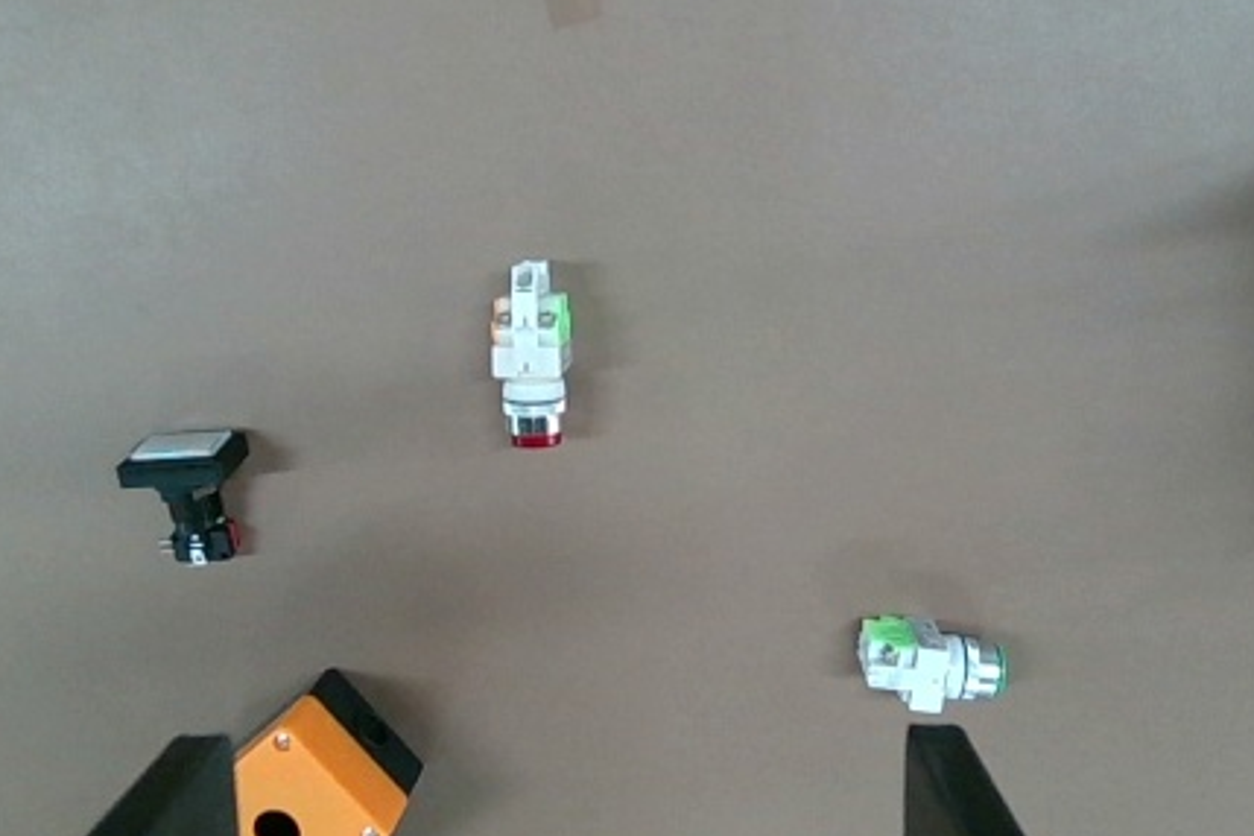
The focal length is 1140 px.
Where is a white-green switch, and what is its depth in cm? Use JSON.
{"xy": [936, 665], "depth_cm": 50.5}
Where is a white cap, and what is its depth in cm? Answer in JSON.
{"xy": [188, 483], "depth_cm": 51.6}
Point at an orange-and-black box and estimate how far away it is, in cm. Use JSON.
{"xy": [320, 802], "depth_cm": 50.1}
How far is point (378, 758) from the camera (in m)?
0.532
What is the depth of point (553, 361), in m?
0.493
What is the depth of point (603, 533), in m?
0.543
